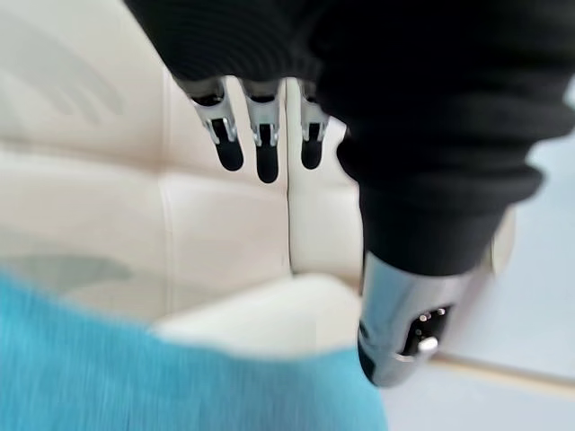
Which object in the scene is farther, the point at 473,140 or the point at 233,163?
the point at 233,163

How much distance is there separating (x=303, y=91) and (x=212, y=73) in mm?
37

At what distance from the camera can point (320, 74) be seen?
0.066 m

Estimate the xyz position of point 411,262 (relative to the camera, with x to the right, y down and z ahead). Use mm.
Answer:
(27, 10, 66)

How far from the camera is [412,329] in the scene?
0.253 ft

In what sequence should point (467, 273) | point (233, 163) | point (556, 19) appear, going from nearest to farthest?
point (556, 19), point (467, 273), point (233, 163)

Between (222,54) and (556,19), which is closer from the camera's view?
(556,19)

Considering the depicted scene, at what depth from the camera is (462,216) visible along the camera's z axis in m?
0.061

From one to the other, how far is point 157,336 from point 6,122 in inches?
8.65

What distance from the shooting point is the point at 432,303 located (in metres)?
0.071

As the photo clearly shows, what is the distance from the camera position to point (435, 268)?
0.065m

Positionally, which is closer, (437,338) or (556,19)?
(556,19)

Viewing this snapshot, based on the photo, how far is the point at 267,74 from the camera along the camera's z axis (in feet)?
0.240

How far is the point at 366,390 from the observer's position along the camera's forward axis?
0.515ft

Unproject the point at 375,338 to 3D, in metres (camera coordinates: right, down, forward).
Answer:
(0.024, 0.036, 0.084)

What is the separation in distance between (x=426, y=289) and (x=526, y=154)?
0.036 metres

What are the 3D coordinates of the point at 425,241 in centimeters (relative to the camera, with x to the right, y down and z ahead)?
(2.9, 0.4, 6.2)

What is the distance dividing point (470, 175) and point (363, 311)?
49mm

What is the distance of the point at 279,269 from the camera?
0.571m

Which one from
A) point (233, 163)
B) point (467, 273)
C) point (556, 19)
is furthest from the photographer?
point (233, 163)

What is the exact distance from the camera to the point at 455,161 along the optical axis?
0.058 m

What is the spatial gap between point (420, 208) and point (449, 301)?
0.029 metres

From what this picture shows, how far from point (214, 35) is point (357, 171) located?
4.6 centimetres
